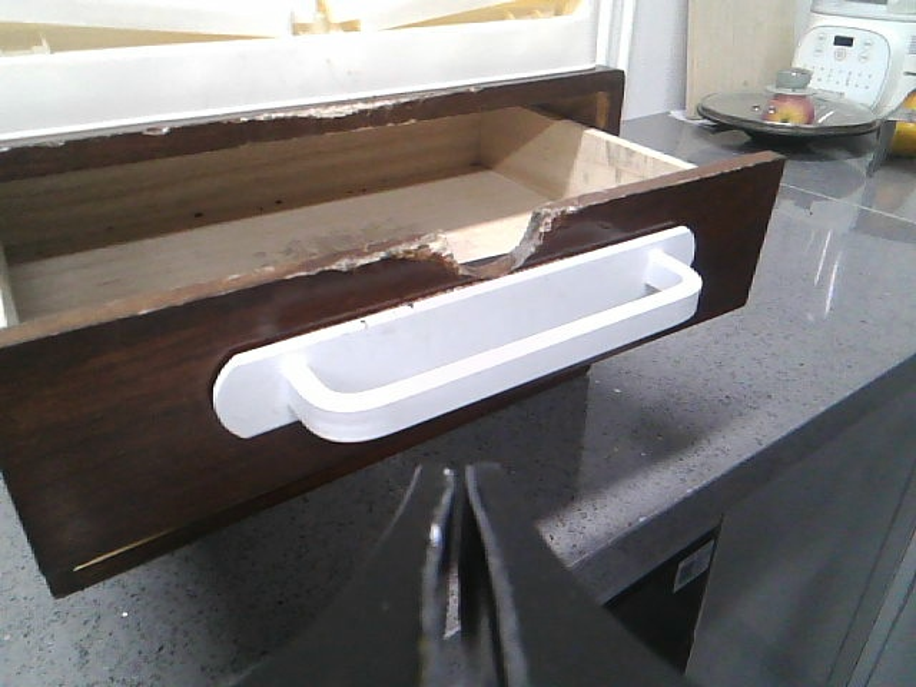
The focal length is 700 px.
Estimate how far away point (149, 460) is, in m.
0.209
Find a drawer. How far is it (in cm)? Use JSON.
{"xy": [431, 259], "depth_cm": 23.5}
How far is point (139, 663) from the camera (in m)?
0.308
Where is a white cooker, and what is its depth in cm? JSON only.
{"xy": [858, 52], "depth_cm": 120.8}
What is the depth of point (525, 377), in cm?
23.6
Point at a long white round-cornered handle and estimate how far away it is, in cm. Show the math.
Position in the image: (473, 335)
Endpoints: (222, 421), (700, 279)
Apparent size = √((700 − 222)² + (421 − 279)²) = 499 px
Actual size ≈ 18.0 cm
Depth = focal length × actual size ÷ apparent size = 700 × 18.0 ÷ 499 = 25.3 cm
